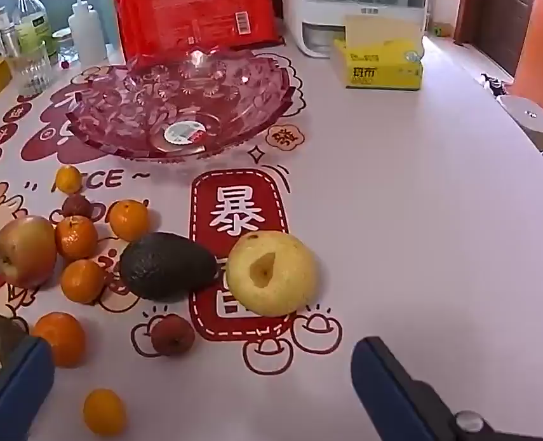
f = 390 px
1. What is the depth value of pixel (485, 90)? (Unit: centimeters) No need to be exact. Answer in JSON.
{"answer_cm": 63}
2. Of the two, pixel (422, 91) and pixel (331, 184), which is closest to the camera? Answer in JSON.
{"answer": "pixel (331, 184)"}
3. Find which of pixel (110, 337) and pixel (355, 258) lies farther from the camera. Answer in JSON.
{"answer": "pixel (355, 258)"}
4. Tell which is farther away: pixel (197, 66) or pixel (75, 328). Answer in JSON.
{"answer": "pixel (197, 66)"}
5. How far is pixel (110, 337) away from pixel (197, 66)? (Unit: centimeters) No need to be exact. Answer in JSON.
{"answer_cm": 40}
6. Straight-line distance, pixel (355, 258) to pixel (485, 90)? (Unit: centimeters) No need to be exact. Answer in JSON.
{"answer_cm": 51}
